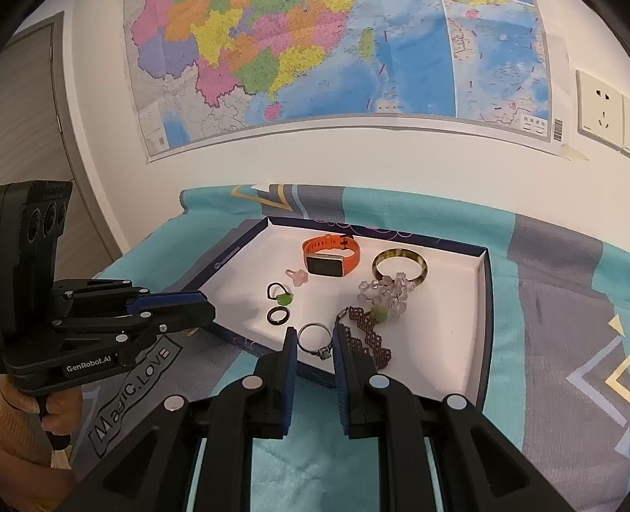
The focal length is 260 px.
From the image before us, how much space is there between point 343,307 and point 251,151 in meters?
0.345

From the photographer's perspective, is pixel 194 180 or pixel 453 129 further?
pixel 194 180

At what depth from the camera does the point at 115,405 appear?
0.166 m

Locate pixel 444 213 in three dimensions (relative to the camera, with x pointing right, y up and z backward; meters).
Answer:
(0.174, 0.059, -0.309)

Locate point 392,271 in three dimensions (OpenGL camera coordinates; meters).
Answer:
(0.086, -0.016, -0.272)

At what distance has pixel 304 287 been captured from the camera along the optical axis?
274mm

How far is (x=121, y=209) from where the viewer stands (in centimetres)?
96.0

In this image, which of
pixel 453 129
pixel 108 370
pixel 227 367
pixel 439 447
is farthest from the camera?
pixel 453 129

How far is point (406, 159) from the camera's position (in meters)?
0.317

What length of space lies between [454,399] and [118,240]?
1.584 m

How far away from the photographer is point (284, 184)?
43.3cm

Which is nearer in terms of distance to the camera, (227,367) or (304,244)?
(227,367)

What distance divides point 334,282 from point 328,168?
200 millimetres

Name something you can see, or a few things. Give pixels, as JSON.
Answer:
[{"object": "small pale stone", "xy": [326, 353]}]

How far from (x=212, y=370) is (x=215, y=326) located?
0.042 meters

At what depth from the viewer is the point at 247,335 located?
9.08 inches

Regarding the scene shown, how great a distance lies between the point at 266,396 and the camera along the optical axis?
72mm

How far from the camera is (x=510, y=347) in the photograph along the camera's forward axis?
0.166 m
